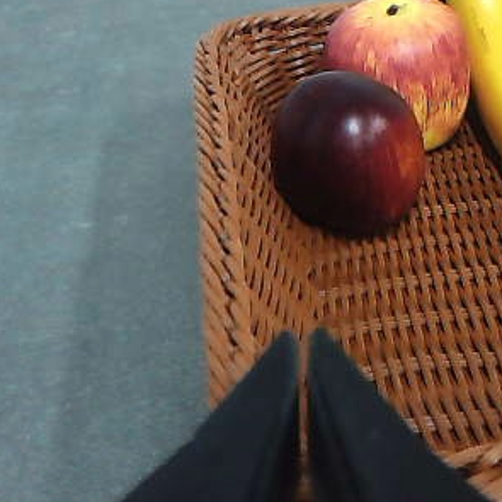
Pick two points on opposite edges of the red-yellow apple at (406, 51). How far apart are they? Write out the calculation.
True span ~ 7.0 cm
Opposite edges: (351, 5), (467, 103)
Span in the image = sqrt((467 - 351)**2 + (103 - 5)**2) = 152 px
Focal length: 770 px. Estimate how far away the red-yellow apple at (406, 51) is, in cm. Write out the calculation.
Depth = focal length * true span / span in the image = 770 * 7.0 / 152 = 35.5 cm
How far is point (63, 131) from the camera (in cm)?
44.3
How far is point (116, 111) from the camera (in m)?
0.459
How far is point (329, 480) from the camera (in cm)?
9.4
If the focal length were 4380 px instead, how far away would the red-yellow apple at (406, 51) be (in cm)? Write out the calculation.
Depth = focal length * true span / span in the image = 4380 * 7.0 / 152 = 201.7 cm
